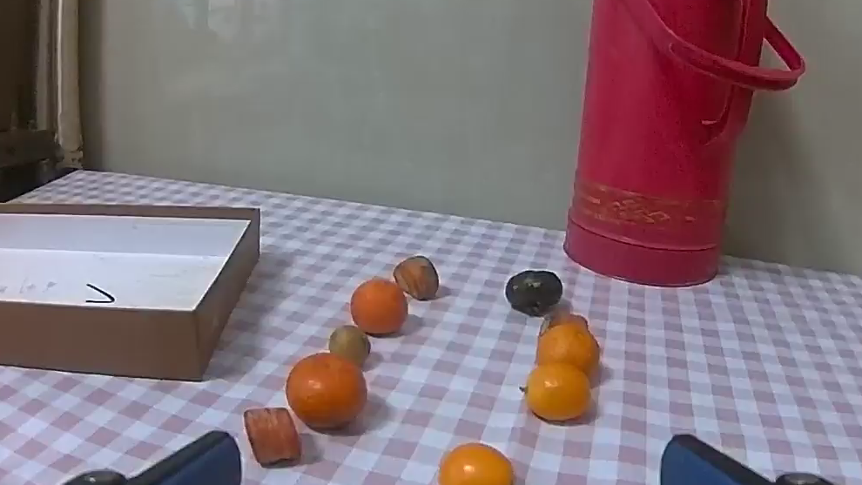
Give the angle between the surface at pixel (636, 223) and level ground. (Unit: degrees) 84
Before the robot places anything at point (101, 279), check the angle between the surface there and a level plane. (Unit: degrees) 2
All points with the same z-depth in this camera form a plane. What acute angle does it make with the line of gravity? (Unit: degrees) 19
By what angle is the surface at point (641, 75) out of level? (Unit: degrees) 87
